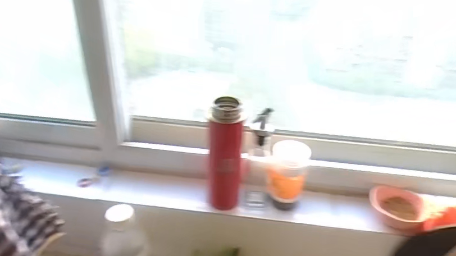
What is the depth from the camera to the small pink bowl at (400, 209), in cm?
61.9
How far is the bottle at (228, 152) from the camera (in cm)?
58.2
